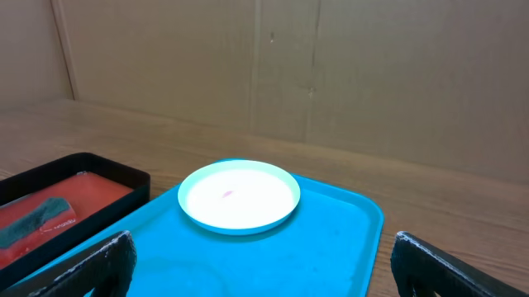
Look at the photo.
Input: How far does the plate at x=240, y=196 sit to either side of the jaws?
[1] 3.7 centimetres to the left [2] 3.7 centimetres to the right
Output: [1] 3.7 centimetres to the left
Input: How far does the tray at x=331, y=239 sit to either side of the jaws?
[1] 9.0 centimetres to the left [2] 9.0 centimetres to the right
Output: [2] 9.0 centimetres to the right
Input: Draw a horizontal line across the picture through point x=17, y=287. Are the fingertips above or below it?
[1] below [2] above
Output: [2] above
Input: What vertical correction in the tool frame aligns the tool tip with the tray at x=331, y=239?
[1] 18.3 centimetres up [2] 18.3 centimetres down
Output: [2] 18.3 centimetres down
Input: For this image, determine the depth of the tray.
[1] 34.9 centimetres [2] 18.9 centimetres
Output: [1] 34.9 centimetres
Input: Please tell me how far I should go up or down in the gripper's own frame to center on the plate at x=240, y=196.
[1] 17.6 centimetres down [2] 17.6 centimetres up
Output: [1] 17.6 centimetres down
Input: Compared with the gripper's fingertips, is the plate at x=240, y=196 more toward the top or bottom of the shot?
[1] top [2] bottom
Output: [1] top
